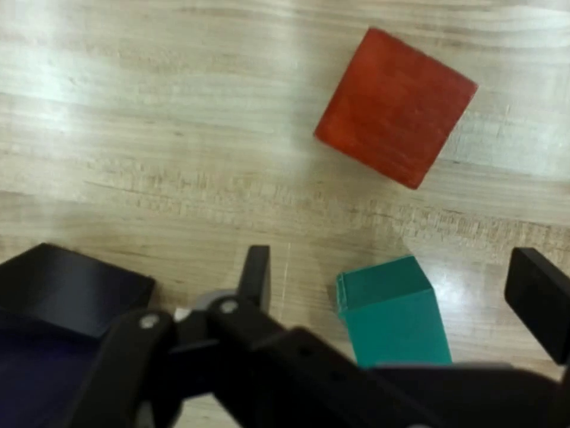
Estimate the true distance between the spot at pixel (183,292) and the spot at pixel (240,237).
approx. 4.9 centimeters
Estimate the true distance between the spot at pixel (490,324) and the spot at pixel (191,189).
approx. 18.9 centimeters
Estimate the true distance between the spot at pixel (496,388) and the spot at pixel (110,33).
approx. 23.3 centimeters
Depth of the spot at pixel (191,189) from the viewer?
approx. 24.6 centimeters
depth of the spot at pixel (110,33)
approx. 22.9 centimeters
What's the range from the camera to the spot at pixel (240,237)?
approx. 25.0 centimeters
